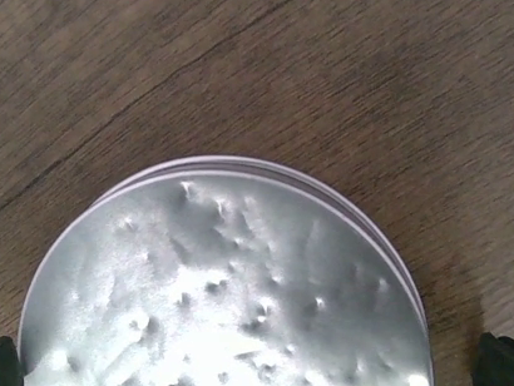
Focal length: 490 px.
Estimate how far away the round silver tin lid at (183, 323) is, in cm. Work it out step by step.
True size ≈ 7.2 cm
Opposite edges: (20, 323), (426, 323)
Apparent size = 426 − 20 = 406 px
Distance from the camera = focal length × true size / apparent size = 490 × 7.2 / 406 = 8.7 cm
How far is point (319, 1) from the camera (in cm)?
9.5
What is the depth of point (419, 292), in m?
0.100
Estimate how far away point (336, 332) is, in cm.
8.0
